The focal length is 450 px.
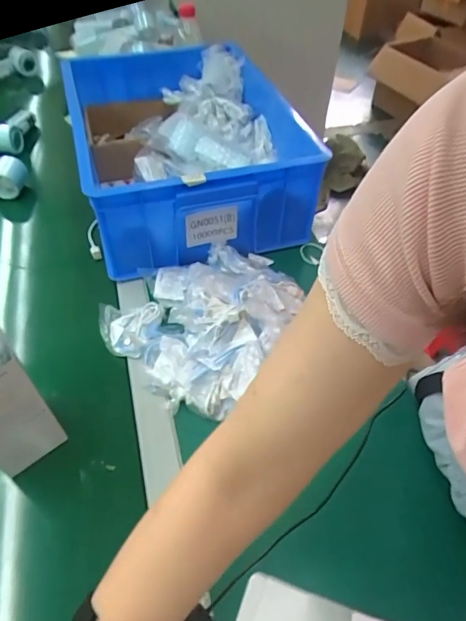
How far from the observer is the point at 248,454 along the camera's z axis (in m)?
0.274

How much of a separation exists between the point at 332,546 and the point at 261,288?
31.8 centimetres

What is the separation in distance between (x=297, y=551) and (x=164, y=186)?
1.462ft

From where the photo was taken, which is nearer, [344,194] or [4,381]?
[4,381]

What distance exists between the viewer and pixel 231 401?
536 mm

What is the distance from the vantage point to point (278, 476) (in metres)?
0.280

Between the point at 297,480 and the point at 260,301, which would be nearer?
the point at 297,480

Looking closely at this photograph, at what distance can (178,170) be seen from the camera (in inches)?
30.53

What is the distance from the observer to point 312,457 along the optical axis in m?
0.274

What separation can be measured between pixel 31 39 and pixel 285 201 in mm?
1029

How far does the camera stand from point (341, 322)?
226 mm

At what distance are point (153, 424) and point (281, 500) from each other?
288 millimetres

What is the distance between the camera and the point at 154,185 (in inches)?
22.33

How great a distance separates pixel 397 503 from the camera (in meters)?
0.468

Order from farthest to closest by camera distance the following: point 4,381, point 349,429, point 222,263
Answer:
point 222,263 > point 4,381 > point 349,429

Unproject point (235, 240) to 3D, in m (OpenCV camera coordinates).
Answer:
(0.004, -0.109, 0.696)

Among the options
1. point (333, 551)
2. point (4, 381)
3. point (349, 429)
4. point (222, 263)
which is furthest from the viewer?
point (222, 263)

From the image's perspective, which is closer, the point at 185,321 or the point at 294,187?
the point at 185,321

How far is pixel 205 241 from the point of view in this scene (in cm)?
68.5

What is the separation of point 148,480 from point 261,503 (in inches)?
11.87

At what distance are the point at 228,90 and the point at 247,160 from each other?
203 mm

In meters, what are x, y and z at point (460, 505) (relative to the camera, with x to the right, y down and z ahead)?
(0.219, 0.187, 0.428)

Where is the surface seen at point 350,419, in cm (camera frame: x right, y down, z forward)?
(6.9, 6.4, 26.3)
